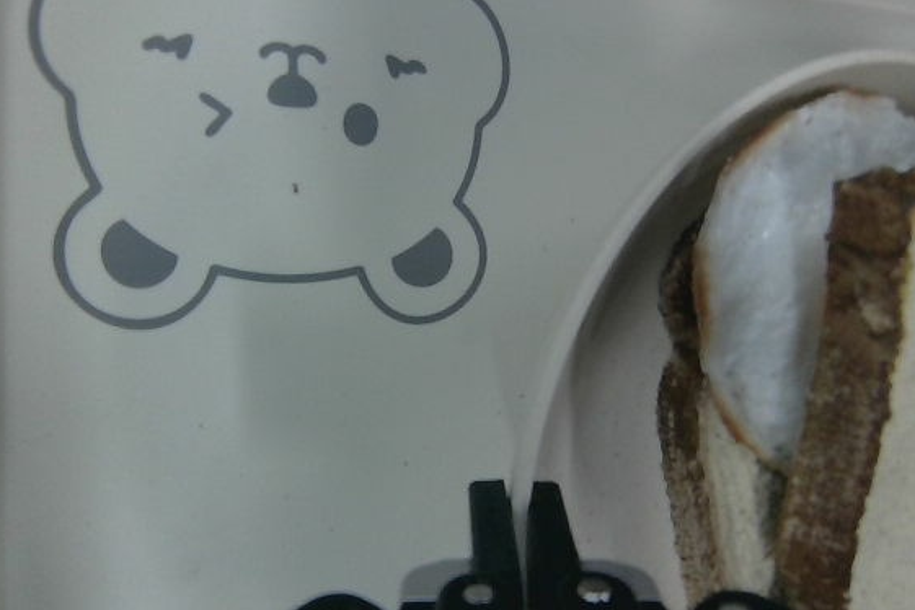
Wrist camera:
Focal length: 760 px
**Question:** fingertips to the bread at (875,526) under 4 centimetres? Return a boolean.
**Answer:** false

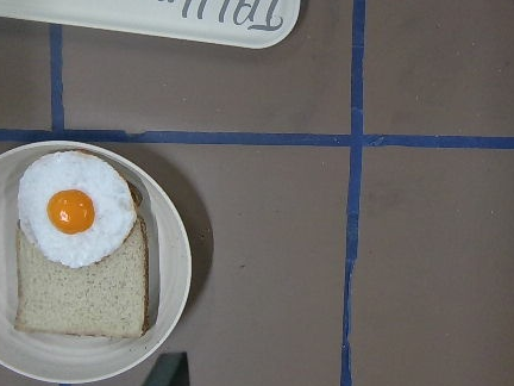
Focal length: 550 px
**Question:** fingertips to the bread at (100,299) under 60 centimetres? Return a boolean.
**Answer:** true

